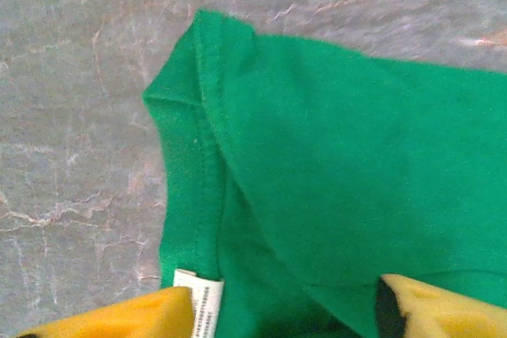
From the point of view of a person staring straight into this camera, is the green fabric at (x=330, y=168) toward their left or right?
left
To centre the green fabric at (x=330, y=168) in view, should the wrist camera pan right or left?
right
